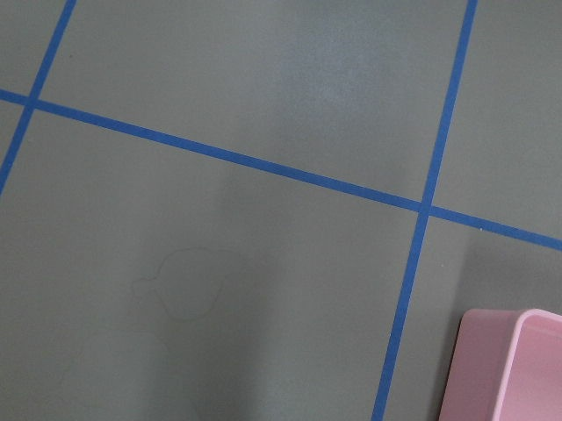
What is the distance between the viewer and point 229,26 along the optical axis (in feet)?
1.353

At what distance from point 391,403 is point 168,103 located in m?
0.354

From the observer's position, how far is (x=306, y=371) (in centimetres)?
37.1

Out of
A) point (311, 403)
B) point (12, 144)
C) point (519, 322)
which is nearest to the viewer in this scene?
point (519, 322)

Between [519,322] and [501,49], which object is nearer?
[519,322]

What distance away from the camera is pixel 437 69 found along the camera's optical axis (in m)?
0.410

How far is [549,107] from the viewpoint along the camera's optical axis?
1.332ft

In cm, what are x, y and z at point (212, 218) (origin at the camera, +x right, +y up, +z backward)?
(-6.7, -0.9, -38.7)

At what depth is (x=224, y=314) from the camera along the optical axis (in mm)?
376

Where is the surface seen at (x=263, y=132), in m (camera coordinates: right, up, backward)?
(-0.018, 0.076, -0.399)

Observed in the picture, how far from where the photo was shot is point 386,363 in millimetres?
372

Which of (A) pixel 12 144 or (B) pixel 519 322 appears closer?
(B) pixel 519 322

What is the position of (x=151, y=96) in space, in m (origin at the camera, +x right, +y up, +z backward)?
(-0.129, 0.112, -0.402)

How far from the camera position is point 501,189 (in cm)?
39.5

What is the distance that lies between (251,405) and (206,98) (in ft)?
0.963

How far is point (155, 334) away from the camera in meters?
0.374

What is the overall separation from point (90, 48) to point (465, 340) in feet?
1.478

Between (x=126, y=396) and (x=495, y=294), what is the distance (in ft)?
1.161

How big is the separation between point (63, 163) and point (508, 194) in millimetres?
432

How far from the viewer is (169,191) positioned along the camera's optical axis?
39.0 centimetres

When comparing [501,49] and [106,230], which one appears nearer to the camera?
[106,230]

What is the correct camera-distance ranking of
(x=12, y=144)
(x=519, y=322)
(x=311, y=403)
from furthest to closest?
(x=12, y=144) > (x=311, y=403) > (x=519, y=322)

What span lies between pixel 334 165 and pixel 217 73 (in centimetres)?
14.9
